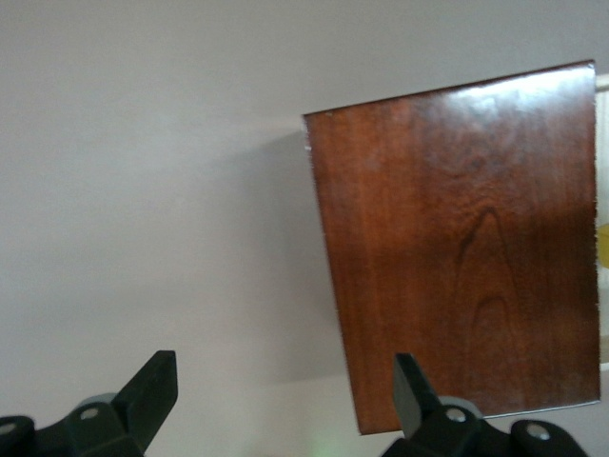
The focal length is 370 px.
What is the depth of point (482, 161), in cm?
33.7
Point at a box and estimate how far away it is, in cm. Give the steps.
Location: (466, 247)
Edges: (448, 87), (500, 414)
Apparent span = sqrt((500 - 448)^2 + (414 - 87)^2) = 331 px
Real span ≈ 34.0 cm
Distance = focal length * real span / apparent span = 370 * 34.0 / 331 = 38.0 cm
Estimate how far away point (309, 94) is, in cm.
52.9
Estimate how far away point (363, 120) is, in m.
0.333
